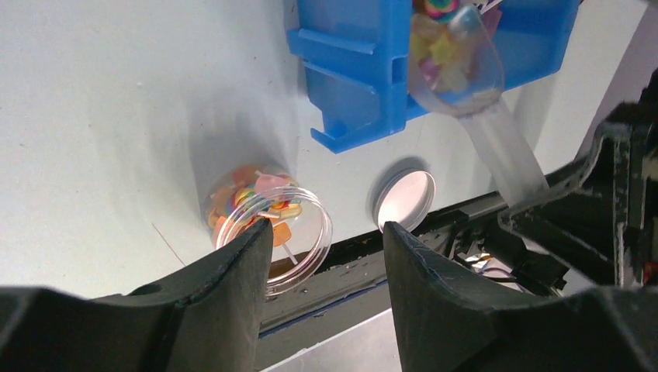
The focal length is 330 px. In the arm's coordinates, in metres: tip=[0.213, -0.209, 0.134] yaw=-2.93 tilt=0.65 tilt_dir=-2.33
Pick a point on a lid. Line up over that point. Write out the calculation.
Lid: at (405, 198)
Spot straight below the gripper: (234, 135)
Offset right in the image ~ 0.182 m
Offset up in the image ~ -0.116 m
Image right, in the arm's axes = (cos(yaw), sin(yaw)) = (cos(-2.93), sin(-2.93)) = (-0.978, -0.210)
Image up, in the arm's axes = (-sin(yaw), cos(yaw)) = (0.210, -0.978)
Move = offset right * image right + offset up * image up = 0.182 * (-0.978, -0.210) + (-0.116) * (0.210, -0.978) = (-0.202, 0.075) m
Goal = tip + move = (0.213, -0.209) + (-0.202, 0.075) = (0.011, -0.134) m
Length of the move = sqrt((-0.202)**2 + 0.075**2) = 0.215 m
Lined up before moving (within 0.02 m)? 0.215 >= 0.02, so no
